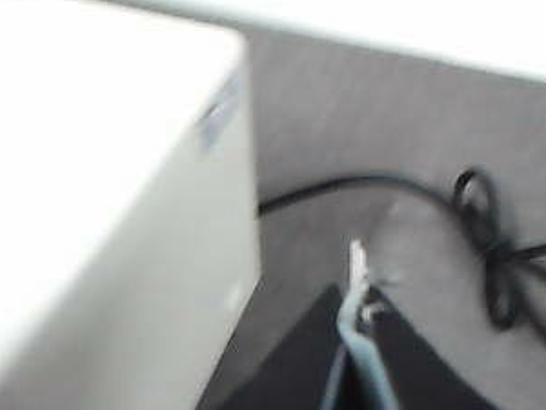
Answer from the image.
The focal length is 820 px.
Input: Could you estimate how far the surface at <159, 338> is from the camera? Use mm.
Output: 369 mm
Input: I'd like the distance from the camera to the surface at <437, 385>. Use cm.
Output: 9.4 cm
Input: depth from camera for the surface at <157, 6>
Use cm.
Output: 80.9 cm
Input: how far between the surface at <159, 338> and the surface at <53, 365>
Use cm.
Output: 8.5 cm
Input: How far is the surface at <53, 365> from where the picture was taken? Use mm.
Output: 287 mm
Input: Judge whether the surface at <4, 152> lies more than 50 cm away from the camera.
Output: no
